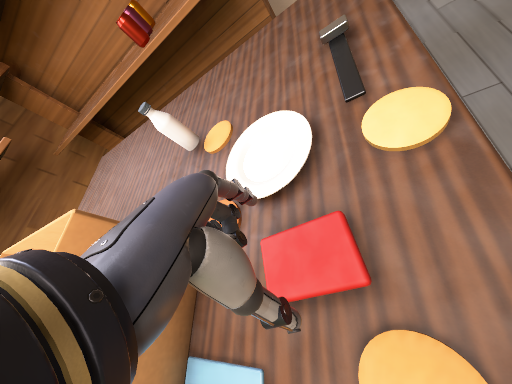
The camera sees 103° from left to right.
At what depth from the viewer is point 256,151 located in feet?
1.290

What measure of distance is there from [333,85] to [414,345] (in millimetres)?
360

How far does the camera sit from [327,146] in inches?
12.17

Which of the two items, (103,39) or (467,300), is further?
(103,39)

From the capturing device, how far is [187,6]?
674 mm

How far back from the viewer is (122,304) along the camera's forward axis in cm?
6.1

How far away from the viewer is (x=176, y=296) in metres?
0.077

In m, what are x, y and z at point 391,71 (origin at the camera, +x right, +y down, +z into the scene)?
(0.197, -0.175, 0.297)

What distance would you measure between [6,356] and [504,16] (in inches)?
65.12

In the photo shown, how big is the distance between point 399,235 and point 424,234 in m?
0.020

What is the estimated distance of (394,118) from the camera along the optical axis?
25.5cm

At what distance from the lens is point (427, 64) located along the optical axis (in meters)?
0.270

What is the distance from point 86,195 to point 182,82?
2.837 ft

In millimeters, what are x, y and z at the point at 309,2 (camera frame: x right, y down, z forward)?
(134, -475, 512)

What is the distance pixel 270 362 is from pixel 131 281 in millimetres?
246

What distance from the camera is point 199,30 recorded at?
1059 mm

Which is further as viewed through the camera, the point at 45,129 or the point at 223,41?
the point at 45,129

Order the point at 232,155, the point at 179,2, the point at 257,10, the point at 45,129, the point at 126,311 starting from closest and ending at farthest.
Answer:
the point at 126,311
the point at 232,155
the point at 179,2
the point at 257,10
the point at 45,129

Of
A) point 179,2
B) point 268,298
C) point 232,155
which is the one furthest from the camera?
point 179,2

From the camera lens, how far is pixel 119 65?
44.90 inches

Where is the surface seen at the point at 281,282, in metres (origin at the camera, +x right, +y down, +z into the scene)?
(0.031, 0.110, 0.248)

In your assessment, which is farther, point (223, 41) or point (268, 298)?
point (223, 41)

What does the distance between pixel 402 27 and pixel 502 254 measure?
1.120 feet
